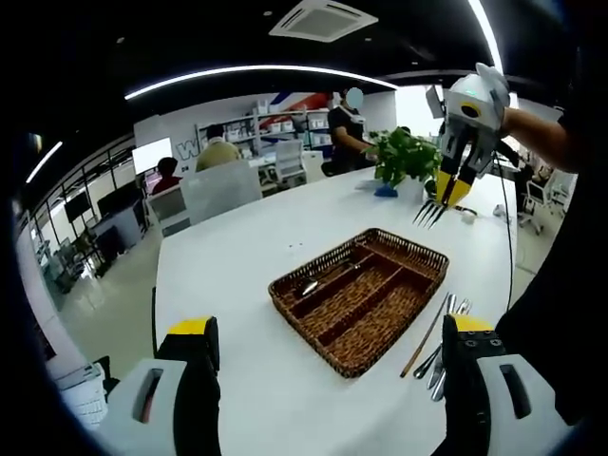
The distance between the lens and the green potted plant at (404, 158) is 74 cm.
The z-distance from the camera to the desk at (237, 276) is 52 cm.
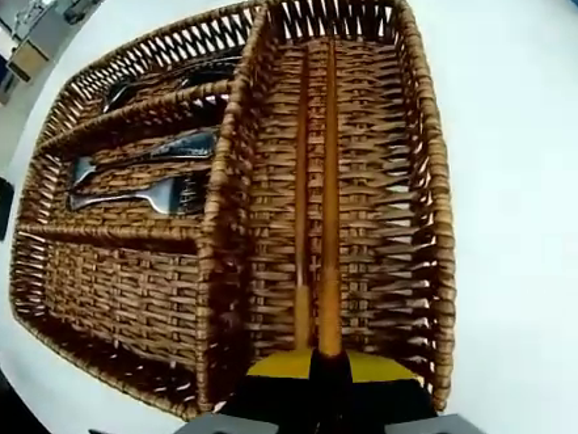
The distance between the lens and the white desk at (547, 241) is 12 cm.
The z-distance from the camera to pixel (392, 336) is 12 cm.
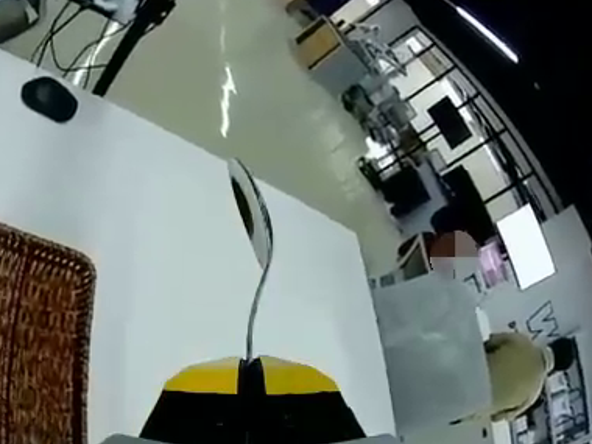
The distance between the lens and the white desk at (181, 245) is 48 cm.
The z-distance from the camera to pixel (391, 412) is 72 cm.
